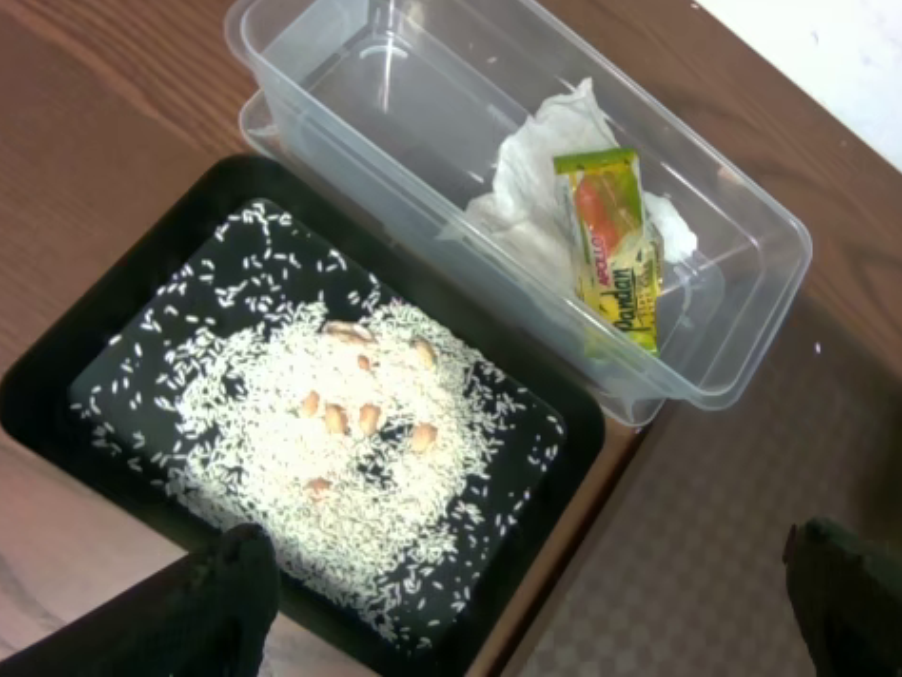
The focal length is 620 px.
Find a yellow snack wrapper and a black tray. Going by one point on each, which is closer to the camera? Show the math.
Yellow snack wrapper: at (619, 251), depth ≈ 39.5 cm
Black tray: at (69, 360), depth ≈ 32.8 cm
Depths: 32.8 < 39.5
Closer to the camera: black tray
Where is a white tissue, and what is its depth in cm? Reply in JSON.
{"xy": [516, 213], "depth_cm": 40.3}
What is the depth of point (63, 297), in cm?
34.0
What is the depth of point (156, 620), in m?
0.066
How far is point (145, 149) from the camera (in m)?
0.369
